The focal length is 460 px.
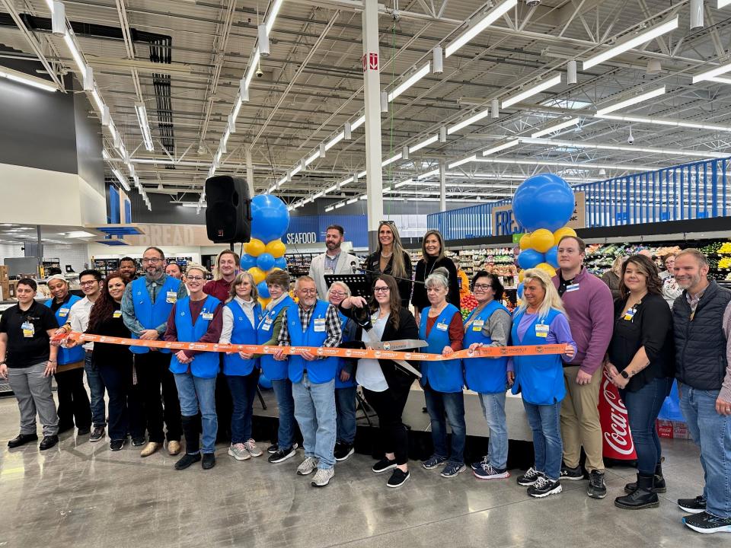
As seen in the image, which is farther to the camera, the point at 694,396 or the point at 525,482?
the point at 525,482

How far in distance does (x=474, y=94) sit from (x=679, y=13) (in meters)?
5.54

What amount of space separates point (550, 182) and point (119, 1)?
749cm

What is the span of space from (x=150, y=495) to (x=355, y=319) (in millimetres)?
1848

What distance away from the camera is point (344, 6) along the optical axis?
23.6 feet

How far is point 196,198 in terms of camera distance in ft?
92.4

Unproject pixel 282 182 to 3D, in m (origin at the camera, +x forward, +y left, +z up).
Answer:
(21.02, 3.79, 4.17)

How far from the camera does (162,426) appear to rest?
13.1 ft

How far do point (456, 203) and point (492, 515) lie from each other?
30.6 metres

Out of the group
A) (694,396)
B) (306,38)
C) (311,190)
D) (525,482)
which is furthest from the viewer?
(311,190)

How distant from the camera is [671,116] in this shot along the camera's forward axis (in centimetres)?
1636

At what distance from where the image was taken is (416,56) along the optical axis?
1112 centimetres

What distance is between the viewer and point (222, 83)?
1179 centimetres

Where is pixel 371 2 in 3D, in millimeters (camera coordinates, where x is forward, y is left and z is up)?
(7059, -99, 4148)

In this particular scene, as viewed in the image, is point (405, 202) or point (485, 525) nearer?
point (485, 525)

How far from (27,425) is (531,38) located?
10617 millimetres

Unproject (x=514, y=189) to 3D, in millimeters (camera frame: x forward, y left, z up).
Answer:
(26750, -8621, 4917)

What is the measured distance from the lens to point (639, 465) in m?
2.79

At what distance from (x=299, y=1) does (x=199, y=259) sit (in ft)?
60.4

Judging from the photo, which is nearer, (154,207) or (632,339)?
(632,339)

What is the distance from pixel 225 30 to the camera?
9.03m

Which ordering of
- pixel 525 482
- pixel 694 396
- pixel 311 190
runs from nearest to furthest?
1. pixel 694 396
2. pixel 525 482
3. pixel 311 190

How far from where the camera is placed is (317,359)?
3.20 m
